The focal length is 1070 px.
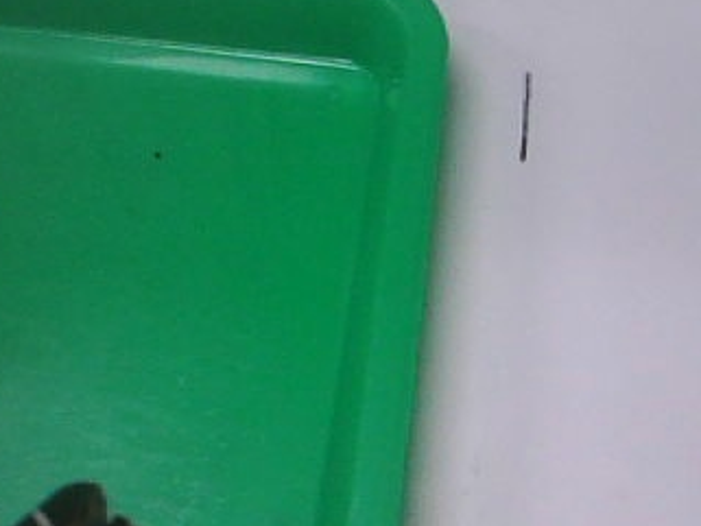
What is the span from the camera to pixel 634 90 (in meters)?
0.38

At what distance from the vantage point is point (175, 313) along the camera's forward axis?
1.113 ft

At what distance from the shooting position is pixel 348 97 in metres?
0.38

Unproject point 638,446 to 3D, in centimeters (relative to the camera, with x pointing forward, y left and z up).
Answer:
(31.8, -8.6, -5.5)

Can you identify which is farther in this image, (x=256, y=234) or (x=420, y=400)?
(x=256, y=234)

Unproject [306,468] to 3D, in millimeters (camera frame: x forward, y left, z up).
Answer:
(315, 13, -60)

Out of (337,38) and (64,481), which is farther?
(337,38)

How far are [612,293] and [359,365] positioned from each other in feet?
0.30

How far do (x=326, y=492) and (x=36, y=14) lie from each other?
201 millimetres

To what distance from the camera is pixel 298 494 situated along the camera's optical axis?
1.022 ft

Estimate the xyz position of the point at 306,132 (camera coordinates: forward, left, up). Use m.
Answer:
(0.372, 0.015, 0.045)

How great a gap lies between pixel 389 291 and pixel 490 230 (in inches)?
2.23

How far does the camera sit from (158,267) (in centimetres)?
34.7

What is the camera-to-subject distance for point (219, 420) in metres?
0.32

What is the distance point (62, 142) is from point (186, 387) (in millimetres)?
101

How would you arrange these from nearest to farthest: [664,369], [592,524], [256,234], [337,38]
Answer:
[592,524] → [664,369] → [256,234] → [337,38]

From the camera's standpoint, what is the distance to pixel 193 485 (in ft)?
1.03

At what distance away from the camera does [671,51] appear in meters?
0.39

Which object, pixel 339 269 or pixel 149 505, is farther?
pixel 339 269

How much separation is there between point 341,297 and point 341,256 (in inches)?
0.59

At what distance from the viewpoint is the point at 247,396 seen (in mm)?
326

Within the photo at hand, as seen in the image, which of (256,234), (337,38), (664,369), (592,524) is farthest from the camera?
(337,38)

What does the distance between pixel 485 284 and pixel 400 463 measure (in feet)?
0.26
